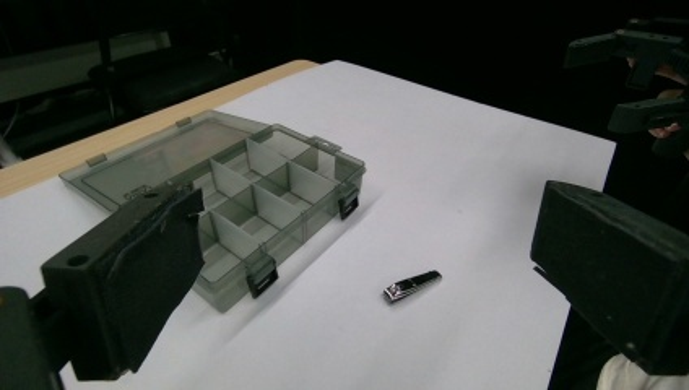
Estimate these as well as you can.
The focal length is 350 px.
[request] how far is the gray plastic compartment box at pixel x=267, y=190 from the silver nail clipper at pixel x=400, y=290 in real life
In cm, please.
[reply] about 15 cm
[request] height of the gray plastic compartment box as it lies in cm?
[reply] about 4 cm
